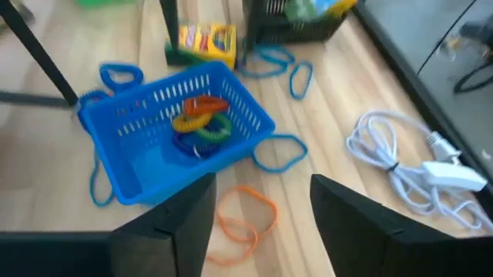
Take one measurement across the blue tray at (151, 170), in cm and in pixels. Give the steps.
Physical size ≈ 15.1 cm
Opposite edges: (103, 163), (254, 99)
Apparent size = √((254 − 103)² + (163 − 99)²) = 164 px
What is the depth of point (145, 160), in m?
0.271
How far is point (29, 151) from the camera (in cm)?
26.5
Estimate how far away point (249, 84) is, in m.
0.352
